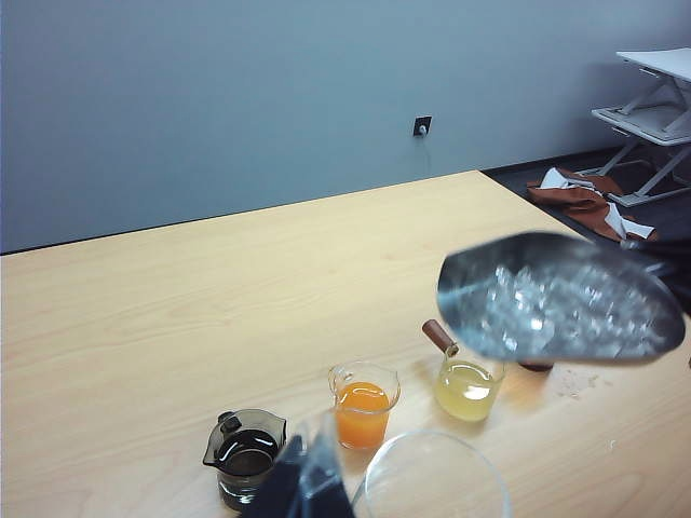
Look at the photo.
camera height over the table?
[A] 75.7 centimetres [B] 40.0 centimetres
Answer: [B]
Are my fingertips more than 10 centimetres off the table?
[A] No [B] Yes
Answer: [B]
